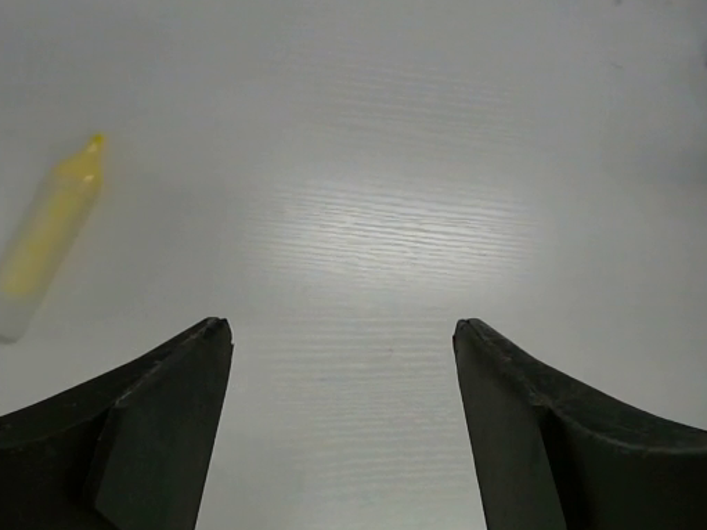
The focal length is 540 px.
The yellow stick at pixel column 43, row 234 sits 251 mm from the camera.
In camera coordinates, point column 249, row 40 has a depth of 299 mm.
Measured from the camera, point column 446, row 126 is 320 mm away.
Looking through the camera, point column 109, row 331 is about 255 mm away.
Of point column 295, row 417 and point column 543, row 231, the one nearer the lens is point column 295, row 417.
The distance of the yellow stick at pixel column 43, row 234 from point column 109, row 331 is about 54 mm.
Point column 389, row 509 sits 272 mm from the camera.
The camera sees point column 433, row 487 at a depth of 279 mm.
